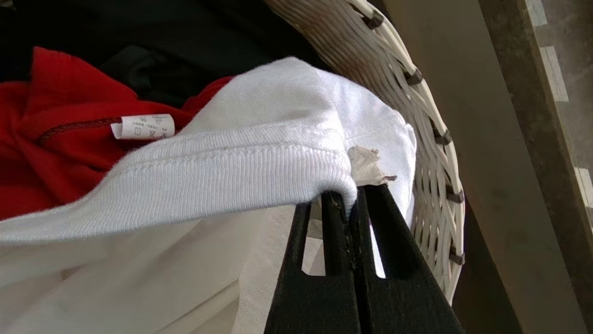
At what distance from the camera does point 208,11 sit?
0.22 m

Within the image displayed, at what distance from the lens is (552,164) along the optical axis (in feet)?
1.20

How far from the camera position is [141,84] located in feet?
0.64

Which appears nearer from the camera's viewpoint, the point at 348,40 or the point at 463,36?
the point at 348,40

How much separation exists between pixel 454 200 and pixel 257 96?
0.16 metres

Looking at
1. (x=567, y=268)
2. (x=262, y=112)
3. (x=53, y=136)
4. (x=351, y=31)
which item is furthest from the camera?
(x=567, y=268)

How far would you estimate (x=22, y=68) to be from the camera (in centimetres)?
20.5

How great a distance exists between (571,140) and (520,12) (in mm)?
126

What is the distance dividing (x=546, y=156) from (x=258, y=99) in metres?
0.35

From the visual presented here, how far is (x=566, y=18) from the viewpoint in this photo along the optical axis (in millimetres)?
312

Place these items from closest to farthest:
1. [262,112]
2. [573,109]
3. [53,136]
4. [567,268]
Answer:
[262,112] → [53,136] → [573,109] → [567,268]

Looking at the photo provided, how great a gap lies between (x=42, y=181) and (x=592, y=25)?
1.334 ft

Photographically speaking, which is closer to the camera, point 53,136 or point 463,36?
point 53,136

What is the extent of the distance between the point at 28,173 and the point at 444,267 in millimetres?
228

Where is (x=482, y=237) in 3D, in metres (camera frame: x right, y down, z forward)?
(0.293, 0.112, 0.600)

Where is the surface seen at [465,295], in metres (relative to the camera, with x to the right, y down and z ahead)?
(0.306, 0.232, 0.689)

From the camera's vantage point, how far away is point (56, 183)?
163 millimetres

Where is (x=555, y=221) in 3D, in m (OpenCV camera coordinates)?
(0.281, 0.059, 0.410)

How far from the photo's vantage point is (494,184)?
490mm

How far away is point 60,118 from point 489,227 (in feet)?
1.85

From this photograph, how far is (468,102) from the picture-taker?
0.44 meters

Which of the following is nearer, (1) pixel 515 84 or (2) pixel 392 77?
(2) pixel 392 77

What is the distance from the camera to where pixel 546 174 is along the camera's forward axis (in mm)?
380
